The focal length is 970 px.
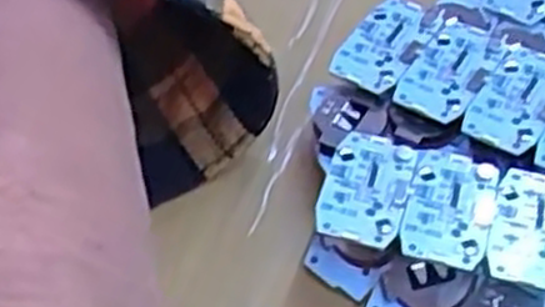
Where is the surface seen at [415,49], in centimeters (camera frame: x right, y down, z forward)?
(3.5, -2.5, 23.5)

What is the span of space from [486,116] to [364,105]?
0.030m

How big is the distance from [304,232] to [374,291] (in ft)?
0.078

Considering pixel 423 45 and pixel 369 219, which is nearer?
pixel 369 219

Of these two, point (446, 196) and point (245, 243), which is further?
point (245, 243)

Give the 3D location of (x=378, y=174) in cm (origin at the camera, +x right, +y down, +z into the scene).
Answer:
(2.3, 0.4, 21.1)

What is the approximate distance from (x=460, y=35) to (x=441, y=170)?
0.043 meters

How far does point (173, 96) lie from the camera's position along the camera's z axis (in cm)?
24.9

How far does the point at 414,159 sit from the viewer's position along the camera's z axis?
215 mm

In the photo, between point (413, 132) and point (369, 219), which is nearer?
point (369, 219)

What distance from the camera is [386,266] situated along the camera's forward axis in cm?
21.2

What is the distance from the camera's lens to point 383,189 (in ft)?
0.687

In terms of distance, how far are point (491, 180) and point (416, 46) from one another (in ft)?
0.140

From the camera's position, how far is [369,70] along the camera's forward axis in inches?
9.25

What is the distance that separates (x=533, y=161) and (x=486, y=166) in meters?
0.010

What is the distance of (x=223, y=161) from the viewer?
0.236 meters

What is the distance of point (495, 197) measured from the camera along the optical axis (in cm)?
20.8

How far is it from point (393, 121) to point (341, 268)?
38 mm

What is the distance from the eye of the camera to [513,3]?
9.67 inches

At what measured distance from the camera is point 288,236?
0.745 feet

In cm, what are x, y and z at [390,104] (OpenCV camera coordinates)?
(2.8, -1.2, 23.1)
